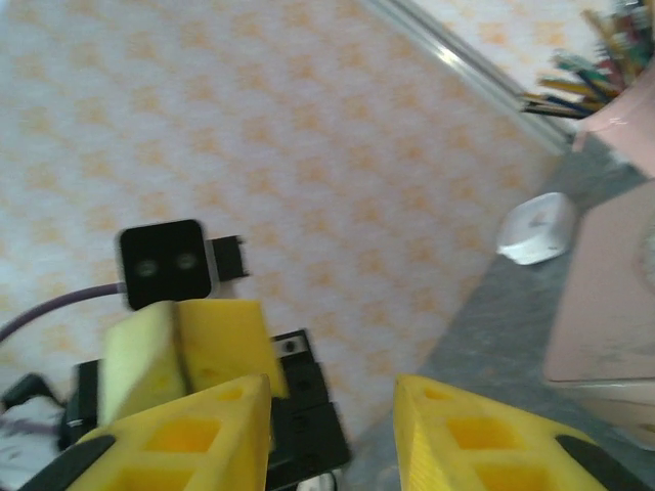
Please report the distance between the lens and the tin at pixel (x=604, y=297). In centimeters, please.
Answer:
27.9
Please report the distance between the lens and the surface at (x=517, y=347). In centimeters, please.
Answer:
46.9
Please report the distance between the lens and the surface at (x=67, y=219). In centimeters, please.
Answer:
68.1
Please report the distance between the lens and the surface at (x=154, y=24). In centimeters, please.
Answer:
69.5
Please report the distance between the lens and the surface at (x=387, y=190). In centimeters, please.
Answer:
73.3
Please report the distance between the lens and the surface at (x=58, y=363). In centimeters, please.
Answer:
65.5
